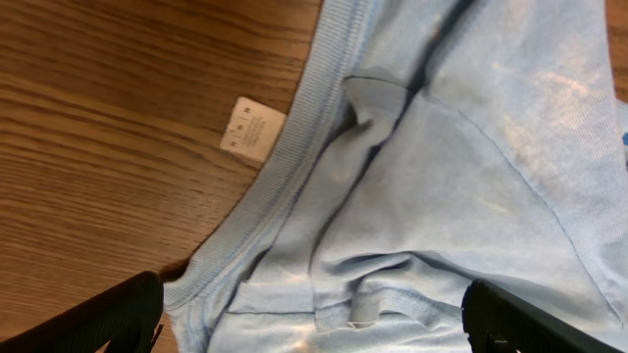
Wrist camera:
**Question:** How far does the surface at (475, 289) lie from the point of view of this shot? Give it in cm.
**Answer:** 9.0 centimetres

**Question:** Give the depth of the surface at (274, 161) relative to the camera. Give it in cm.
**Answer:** 15.4 centimetres

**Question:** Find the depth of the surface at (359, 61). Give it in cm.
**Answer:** 13.3 centimetres

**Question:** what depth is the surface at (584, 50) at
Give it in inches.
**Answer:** 4.9 inches

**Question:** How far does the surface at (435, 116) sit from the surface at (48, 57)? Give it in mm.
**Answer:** 161 millimetres

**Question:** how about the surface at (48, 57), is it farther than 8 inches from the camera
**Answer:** no

